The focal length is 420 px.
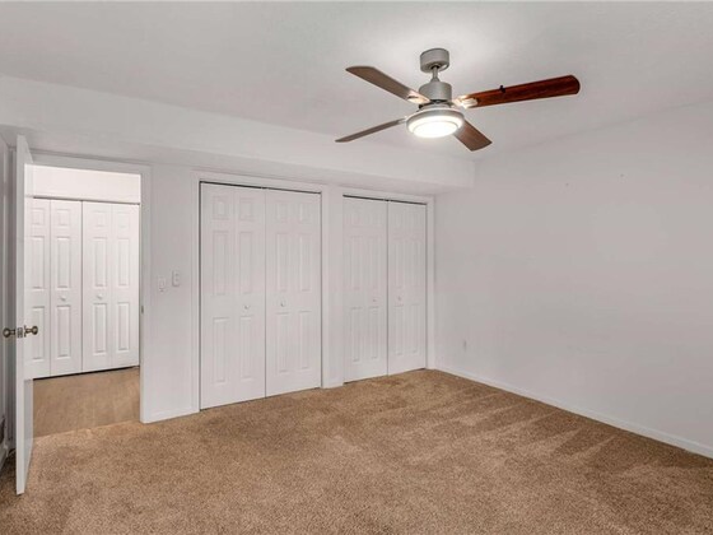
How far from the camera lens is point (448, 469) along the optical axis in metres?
2.58

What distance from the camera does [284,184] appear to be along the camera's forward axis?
3959 millimetres

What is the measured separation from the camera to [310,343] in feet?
13.7

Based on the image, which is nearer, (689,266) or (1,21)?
(1,21)

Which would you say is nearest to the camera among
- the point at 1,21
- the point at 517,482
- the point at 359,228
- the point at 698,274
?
the point at 1,21

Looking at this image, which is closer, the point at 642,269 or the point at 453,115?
the point at 453,115

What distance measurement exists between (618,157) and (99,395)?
4.93 m

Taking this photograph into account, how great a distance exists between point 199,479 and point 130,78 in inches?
93.8

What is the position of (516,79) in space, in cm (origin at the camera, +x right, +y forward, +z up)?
(93, 250, 110)

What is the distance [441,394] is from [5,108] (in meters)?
3.90

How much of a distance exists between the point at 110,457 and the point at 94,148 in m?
2.05

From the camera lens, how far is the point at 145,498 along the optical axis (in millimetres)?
2211

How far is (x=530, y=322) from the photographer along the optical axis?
398cm

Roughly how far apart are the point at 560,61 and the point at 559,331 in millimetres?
2298

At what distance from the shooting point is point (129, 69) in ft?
7.65

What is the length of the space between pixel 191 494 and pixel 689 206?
3.61 meters

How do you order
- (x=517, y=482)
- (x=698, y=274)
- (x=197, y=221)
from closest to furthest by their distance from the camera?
(x=517, y=482), (x=698, y=274), (x=197, y=221)

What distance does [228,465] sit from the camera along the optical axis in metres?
2.58

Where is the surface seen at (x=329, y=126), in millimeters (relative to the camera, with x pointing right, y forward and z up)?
(-222, 3356, 1121)

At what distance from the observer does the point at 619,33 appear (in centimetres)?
203

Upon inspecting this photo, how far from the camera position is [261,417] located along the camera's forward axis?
3396 mm

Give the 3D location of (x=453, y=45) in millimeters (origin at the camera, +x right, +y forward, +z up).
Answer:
(478, 2100, 1097)

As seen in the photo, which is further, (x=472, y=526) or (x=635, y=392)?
(x=635, y=392)
